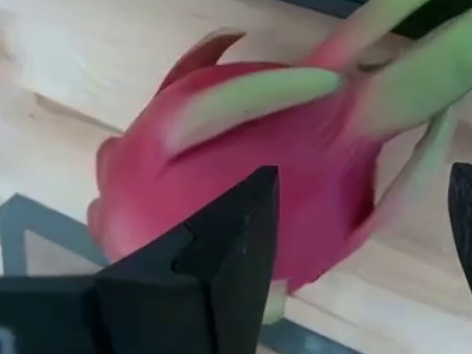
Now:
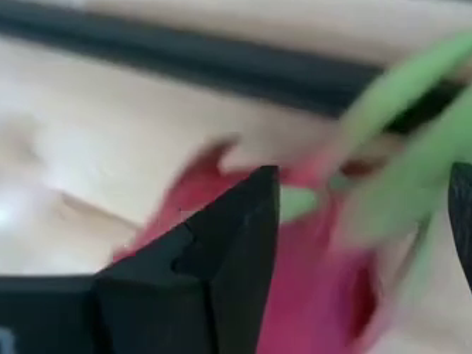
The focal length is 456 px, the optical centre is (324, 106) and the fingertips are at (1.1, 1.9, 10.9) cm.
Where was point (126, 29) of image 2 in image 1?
out of view
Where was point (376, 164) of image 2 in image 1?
[387, 62]
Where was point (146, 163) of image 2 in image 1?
[131, 63]
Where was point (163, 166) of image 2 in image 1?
[149, 66]
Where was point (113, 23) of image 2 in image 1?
out of view
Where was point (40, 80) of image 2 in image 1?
out of view
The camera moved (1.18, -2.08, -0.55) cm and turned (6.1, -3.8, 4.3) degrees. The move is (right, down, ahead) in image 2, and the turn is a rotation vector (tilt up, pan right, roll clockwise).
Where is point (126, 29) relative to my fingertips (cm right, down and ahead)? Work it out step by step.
Same point in image 1: out of view, so can't triangulate
Estimated depth ~ 22.1 cm
Right of the camera = (x - centre x) * depth / focal length = (126 - 324) * 22.1 / 456 = -9.6 cm
Down from the camera = (y - centre y) * depth / focal length = (29 - 106) * 22.1 / 456 = -3.7 cm
From the fingertips = (right, down, depth) - fingertips = (-9.6, -3.7, 22.1) - (1.1, 1.9, 10.9) = (-10.7, -5.6, 11.2) cm
Would closing now pinch that exact spot? no
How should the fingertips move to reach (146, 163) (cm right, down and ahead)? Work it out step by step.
Same point in image 1: (131, 63)
Lens distortion: small
Without the rotation = (131, 63) rotated by (-6.1, 3.8, -4.3) degrees = (165, 125)
Parallax in y = 125 - 163 = -38 px
Pixels from centre = 125 - 106 = 19 px
Depth = (focal length * move down - pixels from centre * move ahead) / parallax = (456 * (-2.08) - 19 * (-0.55)) / (-38) = (-948.48 - (-10.45)) / (-38) = -938.03 / (-38) = 24.7 cm
Right of the camera = (x - centre x) * depth / focal length = (146 - 324) * 24.7 / 456 = -9.6 cm
Down from the camera = (y - centre y) * depth / focal length = (163 - 106) * 24.7 / 456 = 3.1 cm
From the fingertips = (right, down, depth) - fingertips = (-9.6, 3.1, 24.7) - (1.1, 1.9, 10.9) = (-10.7, 1.2, 13.8) cm
Would closing now pinch that exact spot? no
